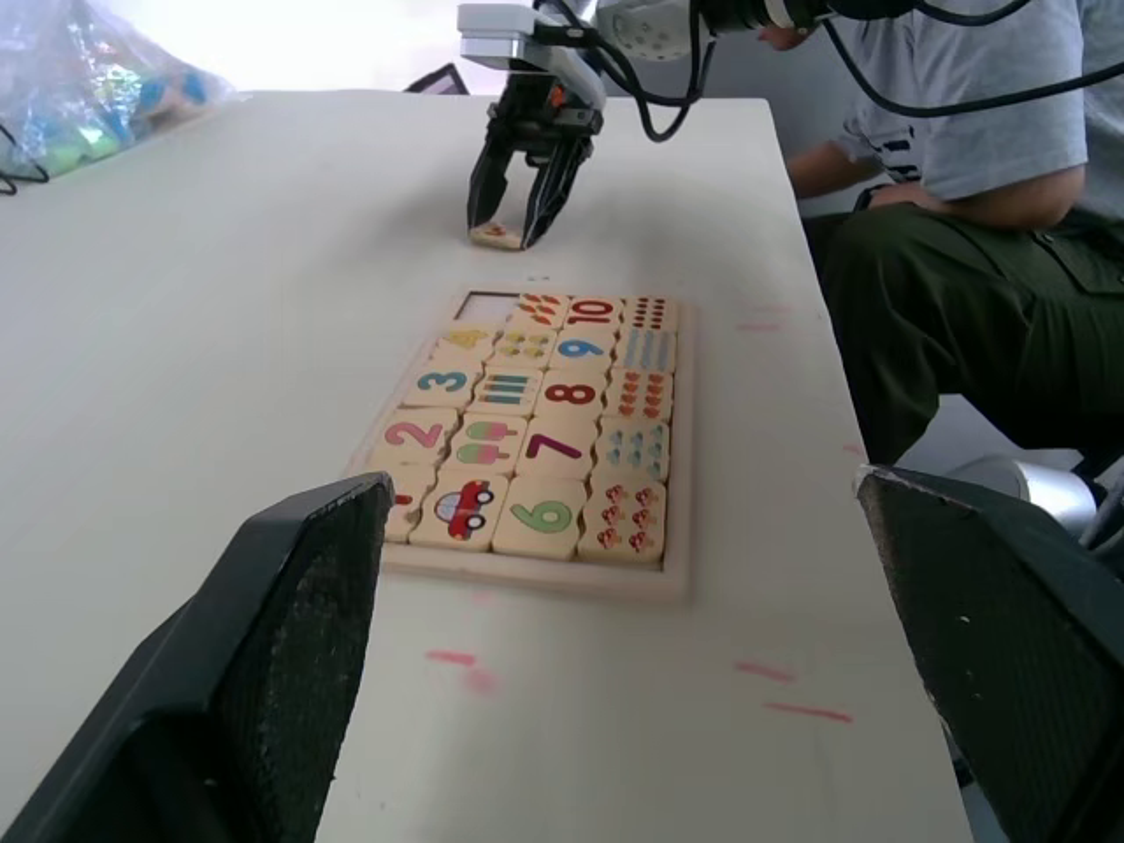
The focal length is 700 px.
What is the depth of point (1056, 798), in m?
0.06
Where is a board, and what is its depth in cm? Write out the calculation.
Position in the image: (559, 482)
Edges: (370, 430), (691, 451)
Size in pixels = √((691 − 370)² + (451 − 430)²) = 322 px
Real size ≈ 12.7 cm
Distance from the camera = focal length × real size / size in pixels = 700 × 12.7 / 322 = 27.6 cm
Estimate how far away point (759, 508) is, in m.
0.25
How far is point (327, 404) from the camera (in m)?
0.30
